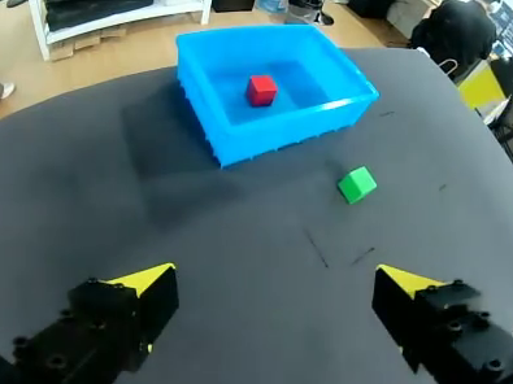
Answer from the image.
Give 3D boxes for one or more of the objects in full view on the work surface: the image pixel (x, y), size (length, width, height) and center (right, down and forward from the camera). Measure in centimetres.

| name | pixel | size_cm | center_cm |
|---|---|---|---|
| green cube | [359, 183] | [3.2, 3.0, 3.0] | [11.9, -0.5, 31.4] |

